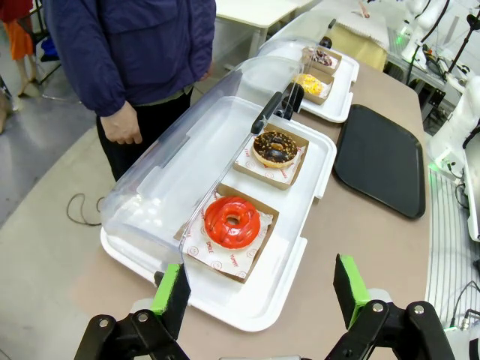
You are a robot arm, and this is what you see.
Input: To push the black tray @ [379, 161] off the nearer of the photo's left and right edges, which side of it do I poke, right or left?
Output: left
Input: Is a small rightward camera yaw a good way to centre the black tray @ [379, 161]?
Output: yes
